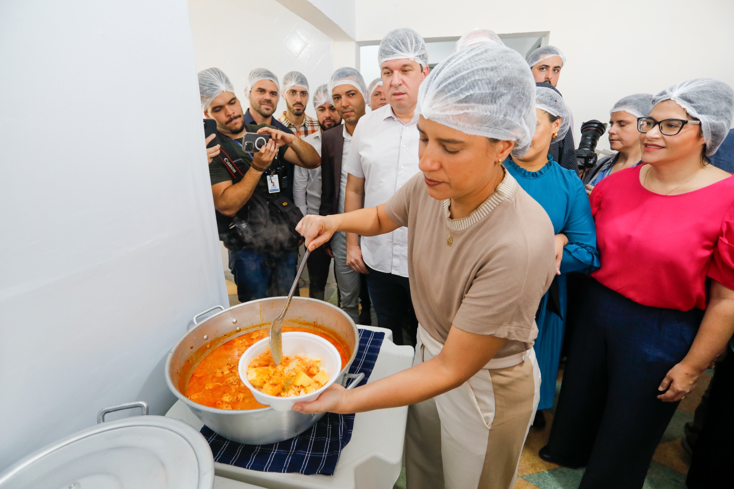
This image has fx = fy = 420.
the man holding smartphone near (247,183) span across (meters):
0.461
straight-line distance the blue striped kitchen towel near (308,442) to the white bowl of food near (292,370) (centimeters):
16.1
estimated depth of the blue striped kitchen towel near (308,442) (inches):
36.7
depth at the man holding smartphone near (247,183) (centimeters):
169.4
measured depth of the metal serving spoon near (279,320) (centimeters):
102.3
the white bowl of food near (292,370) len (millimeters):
231
